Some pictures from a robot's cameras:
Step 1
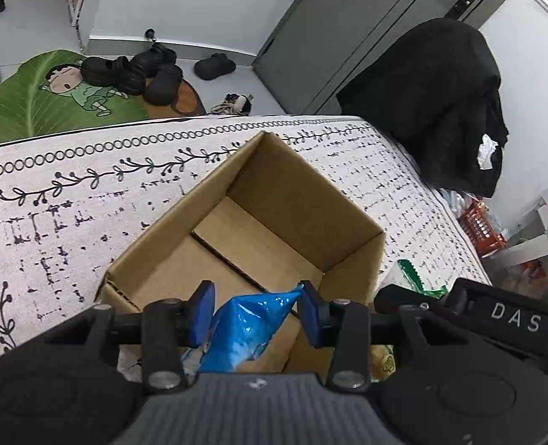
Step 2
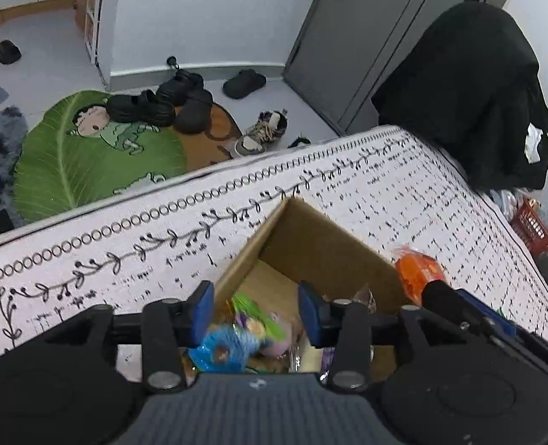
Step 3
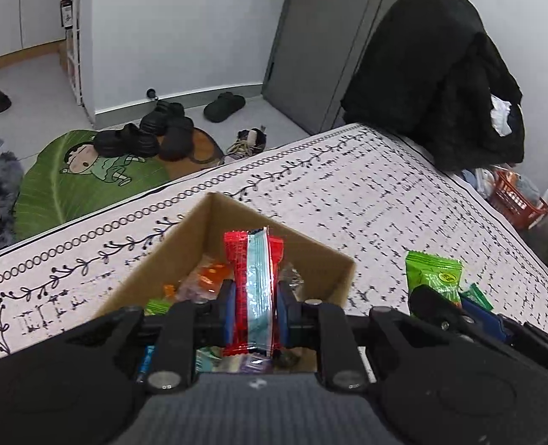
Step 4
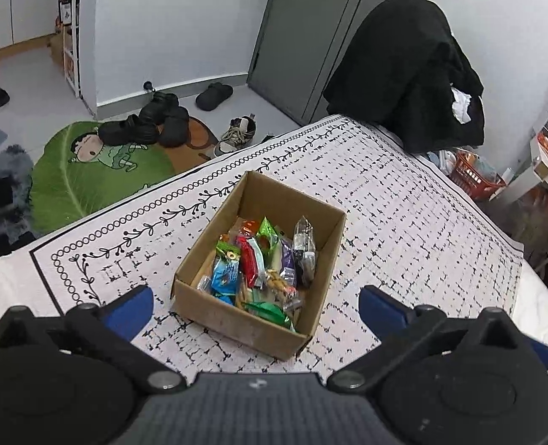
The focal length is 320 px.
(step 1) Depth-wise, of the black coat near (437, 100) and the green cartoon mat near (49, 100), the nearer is the black coat.
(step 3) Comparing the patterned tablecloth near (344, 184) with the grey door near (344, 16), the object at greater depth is the grey door.
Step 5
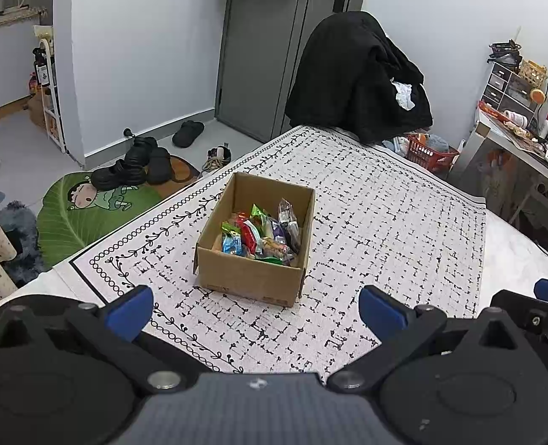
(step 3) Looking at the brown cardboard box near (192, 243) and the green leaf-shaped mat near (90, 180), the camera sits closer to the brown cardboard box.
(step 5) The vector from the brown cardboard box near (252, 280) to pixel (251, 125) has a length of 1513 millimetres.
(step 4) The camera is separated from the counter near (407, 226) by 582 millimetres.
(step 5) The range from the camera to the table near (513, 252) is 664 millimetres.
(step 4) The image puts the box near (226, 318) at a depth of 313 millimetres.
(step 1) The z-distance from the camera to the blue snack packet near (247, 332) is 131 millimetres.
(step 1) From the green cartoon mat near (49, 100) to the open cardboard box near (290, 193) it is 921 millimetres.
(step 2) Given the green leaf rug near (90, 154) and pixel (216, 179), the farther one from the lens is the green leaf rug near (90, 154).
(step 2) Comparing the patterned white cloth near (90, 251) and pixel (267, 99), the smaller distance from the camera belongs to the patterned white cloth near (90, 251).
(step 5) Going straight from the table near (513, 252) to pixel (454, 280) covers 304 millimetres.
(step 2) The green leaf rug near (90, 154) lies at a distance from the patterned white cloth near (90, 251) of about 753 millimetres.
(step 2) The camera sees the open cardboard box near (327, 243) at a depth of 264 millimetres.
